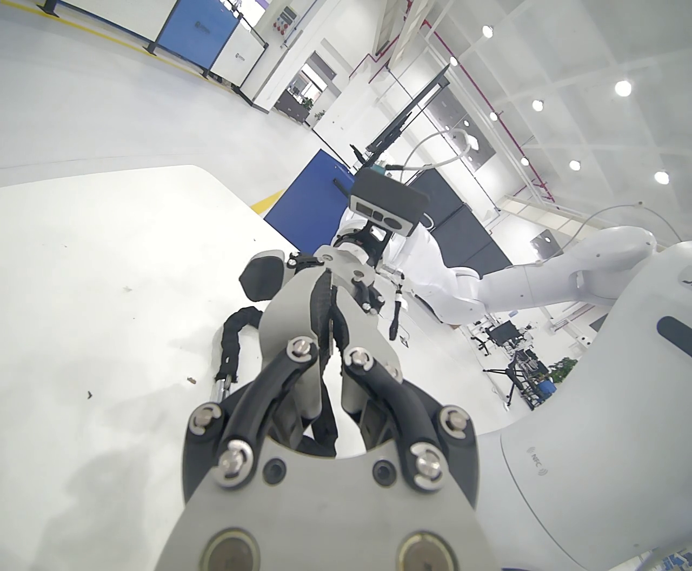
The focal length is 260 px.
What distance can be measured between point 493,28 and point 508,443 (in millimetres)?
6220

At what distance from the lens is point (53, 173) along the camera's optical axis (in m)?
1.034

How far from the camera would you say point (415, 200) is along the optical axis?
0.219 meters

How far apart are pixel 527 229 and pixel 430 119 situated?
357.5 cm

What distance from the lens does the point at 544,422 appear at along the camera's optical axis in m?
0.353

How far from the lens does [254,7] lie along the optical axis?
4275 mm

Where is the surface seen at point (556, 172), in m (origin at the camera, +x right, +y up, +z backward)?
(5.011, 2.597, -5.430)

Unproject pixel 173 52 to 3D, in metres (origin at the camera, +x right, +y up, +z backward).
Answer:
(-2.268, 3.425, -3.456)

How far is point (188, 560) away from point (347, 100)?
25.708ft

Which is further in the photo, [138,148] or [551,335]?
[551,335]

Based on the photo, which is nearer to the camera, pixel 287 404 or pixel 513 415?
pixel 287 404

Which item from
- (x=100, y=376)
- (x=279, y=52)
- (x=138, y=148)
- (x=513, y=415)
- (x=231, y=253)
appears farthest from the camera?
(x=279, y=52)

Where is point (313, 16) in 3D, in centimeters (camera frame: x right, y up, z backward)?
(-31.8, 497.5, -439.5)

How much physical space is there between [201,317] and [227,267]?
138 mm

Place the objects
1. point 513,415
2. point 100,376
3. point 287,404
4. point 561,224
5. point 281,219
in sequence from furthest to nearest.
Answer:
point 561,224, point 513,415, point 281,219, point 100,376, point 287,404

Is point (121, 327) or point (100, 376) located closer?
point (100, 376)

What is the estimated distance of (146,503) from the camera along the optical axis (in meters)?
0.189

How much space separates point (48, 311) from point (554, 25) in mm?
5740

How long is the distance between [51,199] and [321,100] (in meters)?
7.613

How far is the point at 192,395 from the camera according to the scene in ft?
0.904

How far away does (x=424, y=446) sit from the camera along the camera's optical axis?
6.2cm

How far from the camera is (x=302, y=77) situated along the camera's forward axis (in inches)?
237.47

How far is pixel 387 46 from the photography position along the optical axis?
19.190 feet
